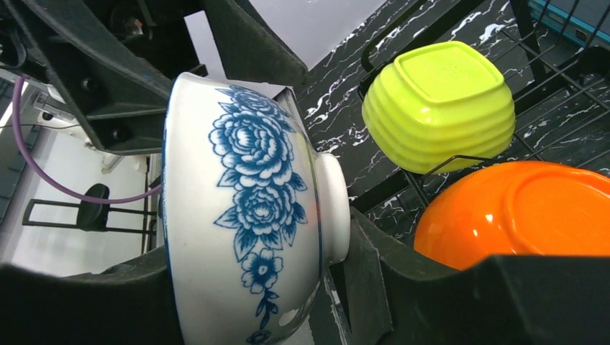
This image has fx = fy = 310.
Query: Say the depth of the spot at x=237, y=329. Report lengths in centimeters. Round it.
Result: 8 centimetres
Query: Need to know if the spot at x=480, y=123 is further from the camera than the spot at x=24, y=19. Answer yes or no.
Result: yes
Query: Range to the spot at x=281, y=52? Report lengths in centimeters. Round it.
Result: 20 centimetres
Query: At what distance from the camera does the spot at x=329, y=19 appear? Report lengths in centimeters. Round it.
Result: 68 centimetres
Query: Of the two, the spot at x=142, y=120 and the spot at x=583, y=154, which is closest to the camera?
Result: the spot at x=142, y=120
